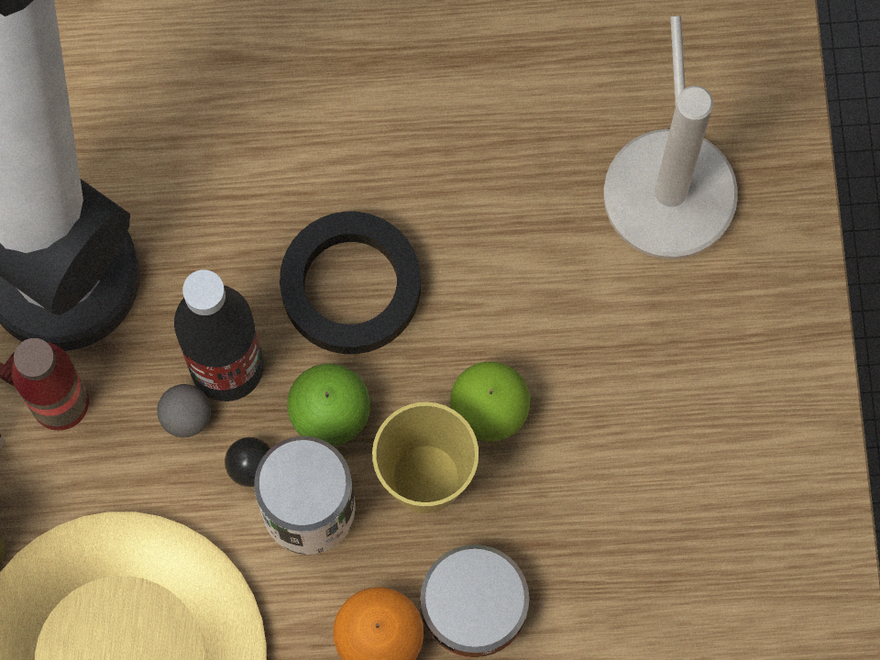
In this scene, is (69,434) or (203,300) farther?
(69,434)

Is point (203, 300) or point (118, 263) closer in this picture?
point (203, 300)

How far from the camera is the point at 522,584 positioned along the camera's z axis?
7.069 ft

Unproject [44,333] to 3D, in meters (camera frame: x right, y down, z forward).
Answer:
(-0.316, 0.003, 2.205)

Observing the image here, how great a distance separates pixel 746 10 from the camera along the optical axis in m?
2.31

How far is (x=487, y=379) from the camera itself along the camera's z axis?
2.17 meters

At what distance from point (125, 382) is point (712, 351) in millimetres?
476

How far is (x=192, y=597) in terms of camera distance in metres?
2.18

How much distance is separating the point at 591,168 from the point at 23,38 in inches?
26.25

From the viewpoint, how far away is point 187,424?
2.19m

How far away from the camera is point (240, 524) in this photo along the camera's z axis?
2.20 meters

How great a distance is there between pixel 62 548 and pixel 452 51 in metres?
0.52

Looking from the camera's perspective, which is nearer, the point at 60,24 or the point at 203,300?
the point at 203,300

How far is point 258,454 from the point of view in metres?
2.18

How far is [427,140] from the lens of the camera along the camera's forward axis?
7.487ft

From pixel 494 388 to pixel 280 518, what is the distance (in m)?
0.20

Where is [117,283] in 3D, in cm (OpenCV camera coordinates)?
(-25.8, -3.7, 221.5)
